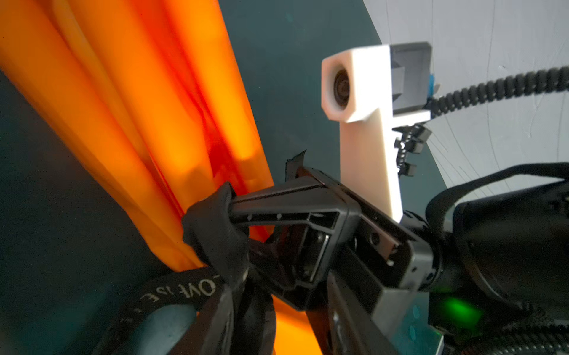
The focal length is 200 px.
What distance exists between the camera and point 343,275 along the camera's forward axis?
0.10 m

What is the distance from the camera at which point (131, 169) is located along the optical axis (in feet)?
0.43

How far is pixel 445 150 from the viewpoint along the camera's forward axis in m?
0.50

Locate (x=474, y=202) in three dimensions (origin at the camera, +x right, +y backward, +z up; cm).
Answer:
(11.8, -12.2, -1.7)

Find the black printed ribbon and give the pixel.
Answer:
(178, 288)

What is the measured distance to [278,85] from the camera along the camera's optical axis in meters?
0.26

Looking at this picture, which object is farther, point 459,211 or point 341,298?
point 459,211

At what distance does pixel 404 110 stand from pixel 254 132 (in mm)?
95

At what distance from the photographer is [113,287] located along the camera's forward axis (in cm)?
13.4

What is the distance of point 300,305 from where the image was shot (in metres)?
0.11

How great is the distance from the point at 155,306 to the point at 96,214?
0.238 feet

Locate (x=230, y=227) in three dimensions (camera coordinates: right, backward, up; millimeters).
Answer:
(-25, -97, -25)

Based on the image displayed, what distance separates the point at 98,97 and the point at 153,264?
11.2cm

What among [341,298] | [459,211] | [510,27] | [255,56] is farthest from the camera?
[510,27]

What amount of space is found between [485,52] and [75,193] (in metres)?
0.66

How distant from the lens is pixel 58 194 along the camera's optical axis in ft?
0.43

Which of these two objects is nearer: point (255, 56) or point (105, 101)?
point (105, 101)

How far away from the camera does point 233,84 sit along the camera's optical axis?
131mm
